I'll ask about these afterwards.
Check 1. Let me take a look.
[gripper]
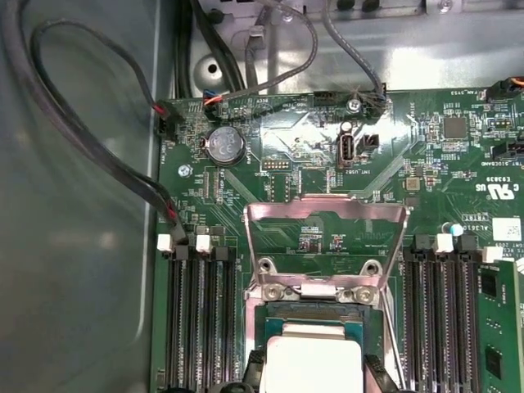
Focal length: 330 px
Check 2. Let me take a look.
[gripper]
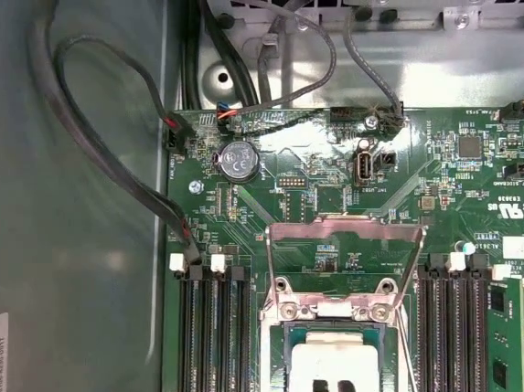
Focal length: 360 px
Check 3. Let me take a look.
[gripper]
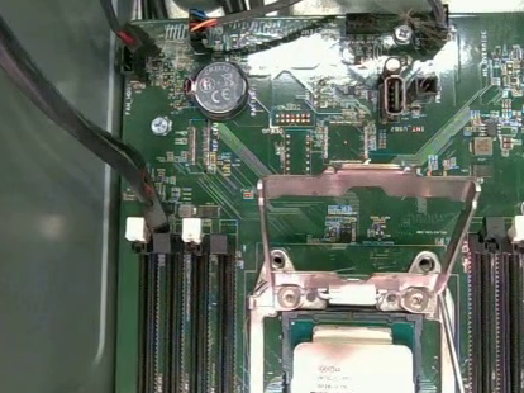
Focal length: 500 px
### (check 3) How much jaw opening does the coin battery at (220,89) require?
About 2.2 centimeters

